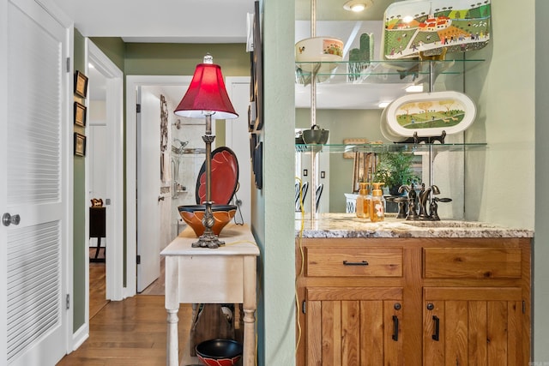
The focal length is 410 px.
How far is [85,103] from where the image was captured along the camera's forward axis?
2979 mm

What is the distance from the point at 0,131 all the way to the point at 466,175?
7.84 ft

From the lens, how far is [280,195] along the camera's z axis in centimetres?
167

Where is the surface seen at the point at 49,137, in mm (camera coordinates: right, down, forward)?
(-1326, -268, 2395)

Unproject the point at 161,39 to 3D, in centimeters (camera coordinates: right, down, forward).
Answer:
(-107, -135, 384)

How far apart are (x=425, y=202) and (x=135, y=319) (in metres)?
2.46

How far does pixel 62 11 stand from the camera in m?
2.51

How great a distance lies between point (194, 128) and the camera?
6.93 m

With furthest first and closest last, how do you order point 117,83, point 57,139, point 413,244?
point 117,83, point 57,139, point 413,244

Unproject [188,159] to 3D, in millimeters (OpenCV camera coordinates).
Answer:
(-1479, -412, 6977)

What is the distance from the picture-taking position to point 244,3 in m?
2.44

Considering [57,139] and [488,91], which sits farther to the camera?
[57,139]

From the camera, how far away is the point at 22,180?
82.6 inches

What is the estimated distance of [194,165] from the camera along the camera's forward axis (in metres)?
7.00

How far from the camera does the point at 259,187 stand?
6.20 feet

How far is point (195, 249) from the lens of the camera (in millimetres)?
1726

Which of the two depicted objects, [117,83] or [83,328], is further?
[117,83]

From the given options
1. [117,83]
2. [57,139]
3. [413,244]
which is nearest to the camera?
[413,244]

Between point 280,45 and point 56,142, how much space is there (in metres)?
1.62

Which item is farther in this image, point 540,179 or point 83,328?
point 83,328

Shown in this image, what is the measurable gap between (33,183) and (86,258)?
38.9 inches

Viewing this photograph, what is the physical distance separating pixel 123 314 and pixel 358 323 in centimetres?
239

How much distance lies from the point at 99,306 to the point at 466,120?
332 cm
